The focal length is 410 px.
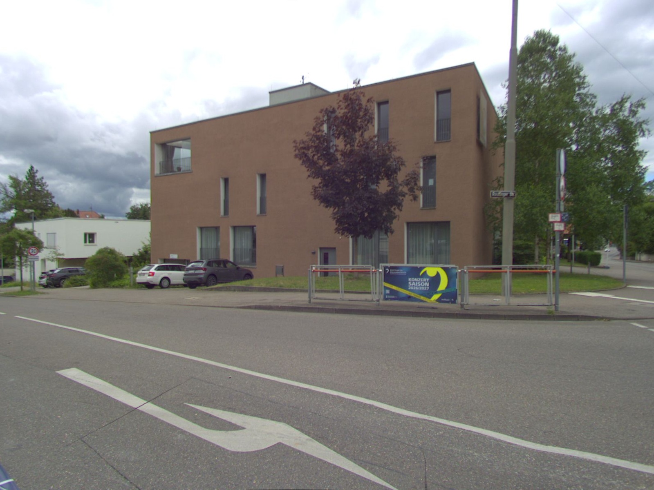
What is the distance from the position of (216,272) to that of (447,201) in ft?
40.0

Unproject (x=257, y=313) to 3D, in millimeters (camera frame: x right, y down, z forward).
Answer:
(-1951, 1870, 11311)

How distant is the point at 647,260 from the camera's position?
84396 millimetres

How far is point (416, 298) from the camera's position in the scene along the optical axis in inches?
413

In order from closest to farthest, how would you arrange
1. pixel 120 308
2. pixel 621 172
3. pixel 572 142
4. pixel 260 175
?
pixel 120 308 → pixel 621 172 → pixel 572 142 → pixel 260 175

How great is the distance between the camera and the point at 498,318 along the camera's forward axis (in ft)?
31.1

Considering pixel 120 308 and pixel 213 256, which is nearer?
pixel 120 308

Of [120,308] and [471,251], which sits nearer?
[120,308]

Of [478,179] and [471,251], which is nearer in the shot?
[471,251]

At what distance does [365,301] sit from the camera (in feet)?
36.3

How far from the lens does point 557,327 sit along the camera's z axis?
848cm

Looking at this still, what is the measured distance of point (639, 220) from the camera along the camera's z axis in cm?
1957

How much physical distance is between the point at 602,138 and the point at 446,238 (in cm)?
874

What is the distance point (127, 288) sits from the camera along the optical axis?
2464 centimetres

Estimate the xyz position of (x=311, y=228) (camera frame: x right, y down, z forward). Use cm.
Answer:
(-94, -96, 2390)

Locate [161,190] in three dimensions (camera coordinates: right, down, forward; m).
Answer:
(-12.52, -4.00, 29.91)

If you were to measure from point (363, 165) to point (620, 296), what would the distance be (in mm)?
9102

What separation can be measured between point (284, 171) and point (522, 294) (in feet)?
51.0

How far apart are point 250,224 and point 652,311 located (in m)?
20.4

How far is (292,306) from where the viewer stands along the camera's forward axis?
1157 centimetres

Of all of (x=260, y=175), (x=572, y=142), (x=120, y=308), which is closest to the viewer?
(x=120, y=308)

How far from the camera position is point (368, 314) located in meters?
10.4

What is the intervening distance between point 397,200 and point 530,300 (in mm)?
6019
